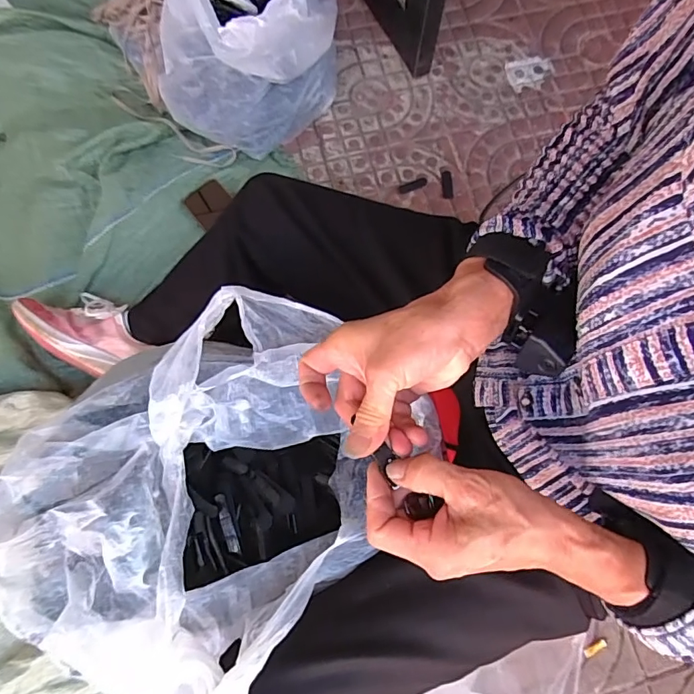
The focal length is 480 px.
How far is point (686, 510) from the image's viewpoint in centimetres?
20.5

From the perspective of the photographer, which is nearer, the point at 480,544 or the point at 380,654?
the point at 480,544

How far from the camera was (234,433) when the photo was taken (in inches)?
17.84

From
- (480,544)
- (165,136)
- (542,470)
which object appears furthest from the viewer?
(165,136)

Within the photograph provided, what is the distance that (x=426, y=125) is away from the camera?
98.8 cm

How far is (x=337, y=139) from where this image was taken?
0.967 meters

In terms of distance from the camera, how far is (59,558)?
41.2cm

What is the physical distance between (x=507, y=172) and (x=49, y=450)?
3.004 ft

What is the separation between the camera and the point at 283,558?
419 millimetres

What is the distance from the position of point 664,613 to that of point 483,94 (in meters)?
1.025

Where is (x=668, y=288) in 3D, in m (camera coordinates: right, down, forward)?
(0.147, -0.026, 0.216)

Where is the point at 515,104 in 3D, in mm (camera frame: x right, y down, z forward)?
(353, -503, 1019)

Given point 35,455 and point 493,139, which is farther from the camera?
point 493,139

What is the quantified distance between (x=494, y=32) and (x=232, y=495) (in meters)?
1.139

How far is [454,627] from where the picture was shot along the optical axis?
34.9 centimetres

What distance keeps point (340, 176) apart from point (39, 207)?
54.4 cm

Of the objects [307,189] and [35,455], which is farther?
[307,189]

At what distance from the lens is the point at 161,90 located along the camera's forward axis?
86.3cm

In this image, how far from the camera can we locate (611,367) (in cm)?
24.1

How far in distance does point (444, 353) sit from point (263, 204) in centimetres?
38.5

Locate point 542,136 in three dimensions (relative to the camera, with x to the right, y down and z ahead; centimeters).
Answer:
(41.1, -43.6, 101.4)

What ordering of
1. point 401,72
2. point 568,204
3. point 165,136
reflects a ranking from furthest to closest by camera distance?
point 401,72, point 165,136, point 568,204

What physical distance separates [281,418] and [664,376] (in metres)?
0.327
